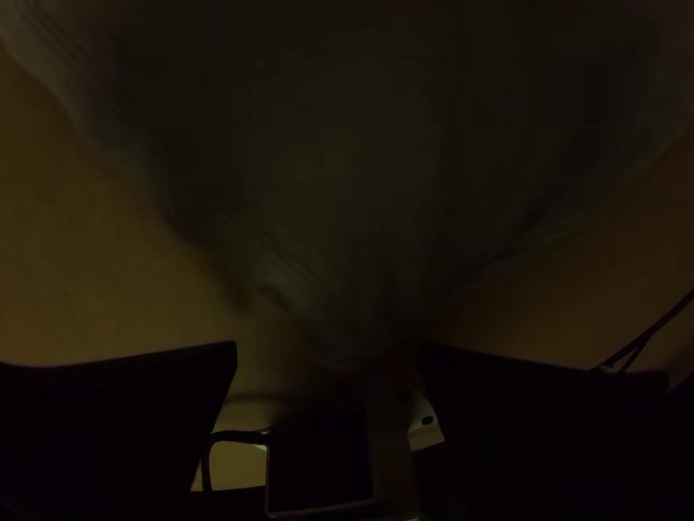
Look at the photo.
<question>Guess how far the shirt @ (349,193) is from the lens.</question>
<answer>9.3 cm.</answer>
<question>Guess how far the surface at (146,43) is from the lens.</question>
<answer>6.0 cm.</answer>
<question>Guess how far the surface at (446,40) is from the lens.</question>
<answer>6.9 cm.</answer>
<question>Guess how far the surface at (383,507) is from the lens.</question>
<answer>11.6 cm.</answer>
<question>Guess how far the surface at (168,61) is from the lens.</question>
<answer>6.4 cm.</answer>
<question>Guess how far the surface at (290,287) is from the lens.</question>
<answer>11.1 cm.</answer>
